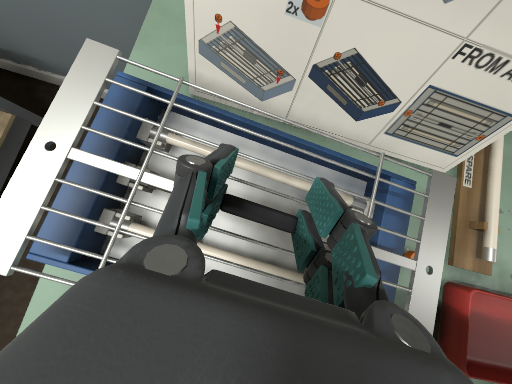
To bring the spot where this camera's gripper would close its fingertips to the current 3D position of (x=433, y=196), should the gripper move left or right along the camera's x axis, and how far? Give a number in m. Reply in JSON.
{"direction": "right", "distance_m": 0.169}

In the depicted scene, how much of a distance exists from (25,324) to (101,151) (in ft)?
0.734

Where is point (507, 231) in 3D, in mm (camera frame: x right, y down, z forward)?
(424, 67, 306)

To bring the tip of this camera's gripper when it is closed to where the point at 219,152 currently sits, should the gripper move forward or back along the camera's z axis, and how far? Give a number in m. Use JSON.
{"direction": "back", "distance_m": 0.022}

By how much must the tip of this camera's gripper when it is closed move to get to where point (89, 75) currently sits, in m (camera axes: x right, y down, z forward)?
(-0.147, -0.104, 0.024)

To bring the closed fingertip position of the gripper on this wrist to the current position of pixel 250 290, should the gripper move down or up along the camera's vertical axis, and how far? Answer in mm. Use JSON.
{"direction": "down", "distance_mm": 16}

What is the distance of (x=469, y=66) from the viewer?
0.191 m

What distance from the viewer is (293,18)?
18.4 centimetres

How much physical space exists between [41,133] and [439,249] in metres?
0.361

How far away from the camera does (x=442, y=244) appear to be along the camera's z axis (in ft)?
0.575

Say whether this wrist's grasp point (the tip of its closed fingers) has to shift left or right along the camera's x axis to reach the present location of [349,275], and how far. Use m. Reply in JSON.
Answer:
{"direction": "right", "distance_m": 0.026}

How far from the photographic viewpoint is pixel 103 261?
0.136 meters

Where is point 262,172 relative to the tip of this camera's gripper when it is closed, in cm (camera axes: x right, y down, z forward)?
(0.1, -3.0, 9.4)

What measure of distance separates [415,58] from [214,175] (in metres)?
0.254

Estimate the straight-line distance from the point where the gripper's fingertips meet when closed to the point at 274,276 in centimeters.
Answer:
7.0

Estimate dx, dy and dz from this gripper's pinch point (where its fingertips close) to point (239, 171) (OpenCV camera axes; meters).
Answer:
(-0.029, -0.034, 0.119)

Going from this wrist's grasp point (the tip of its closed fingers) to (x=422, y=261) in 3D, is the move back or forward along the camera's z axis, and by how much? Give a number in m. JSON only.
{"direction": "forward", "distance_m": 0.042}

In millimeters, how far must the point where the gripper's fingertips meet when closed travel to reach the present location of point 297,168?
145

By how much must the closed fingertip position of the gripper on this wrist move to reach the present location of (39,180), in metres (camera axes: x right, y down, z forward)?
(-0.173, -0.015, 0.010)

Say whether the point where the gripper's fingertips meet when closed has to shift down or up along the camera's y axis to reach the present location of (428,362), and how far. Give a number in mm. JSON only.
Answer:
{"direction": "down", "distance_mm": 26}
